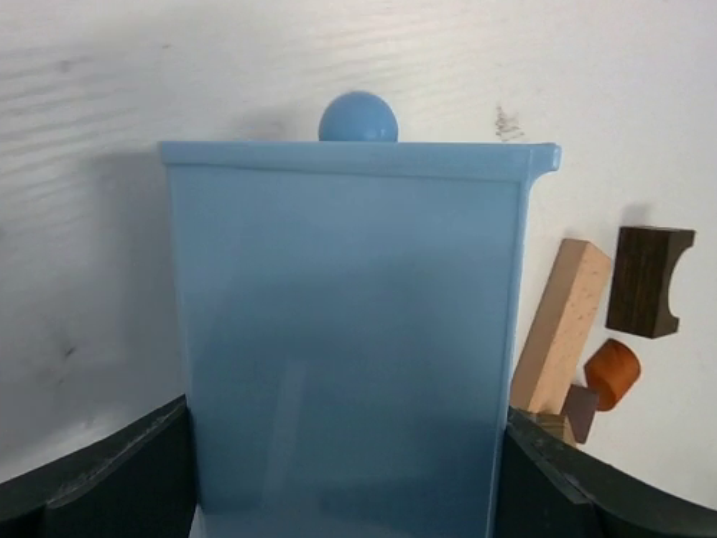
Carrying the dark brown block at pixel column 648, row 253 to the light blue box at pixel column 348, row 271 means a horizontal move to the left in the frame.
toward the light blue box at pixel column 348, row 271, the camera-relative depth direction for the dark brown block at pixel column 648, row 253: closer
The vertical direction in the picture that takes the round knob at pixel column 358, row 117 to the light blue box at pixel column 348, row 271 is down.
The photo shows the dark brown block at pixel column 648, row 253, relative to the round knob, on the right.
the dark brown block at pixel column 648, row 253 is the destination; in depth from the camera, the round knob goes farther
